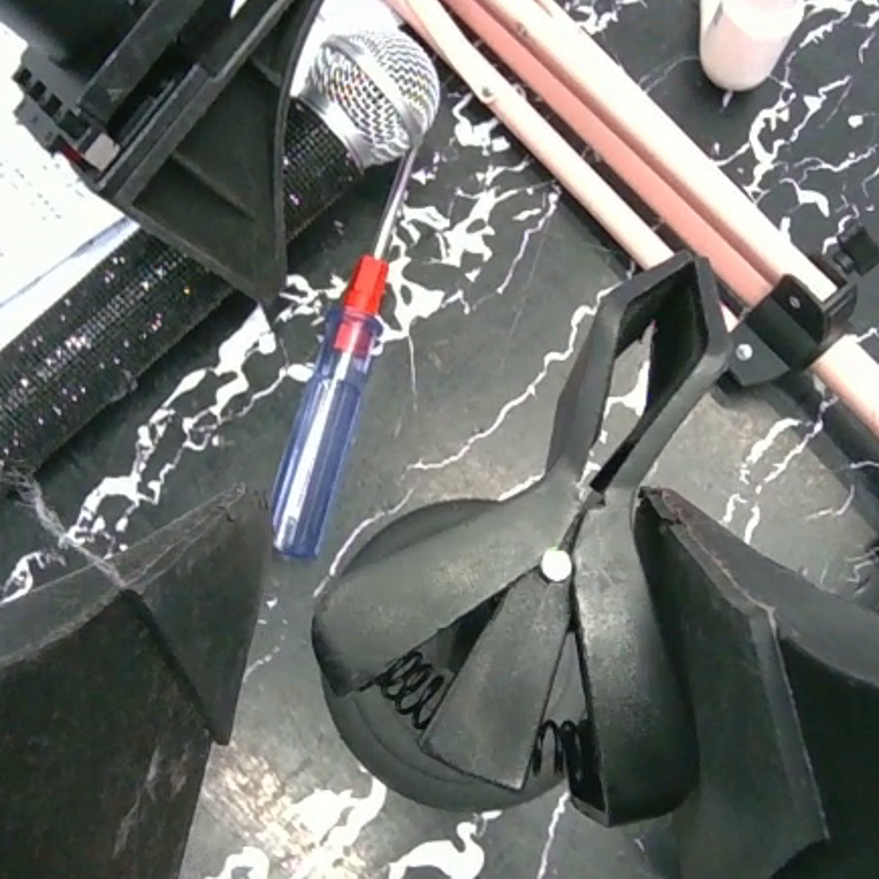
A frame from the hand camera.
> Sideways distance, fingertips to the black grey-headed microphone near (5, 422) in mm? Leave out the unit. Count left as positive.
170
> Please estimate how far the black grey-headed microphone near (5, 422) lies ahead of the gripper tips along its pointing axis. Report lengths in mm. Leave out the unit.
121
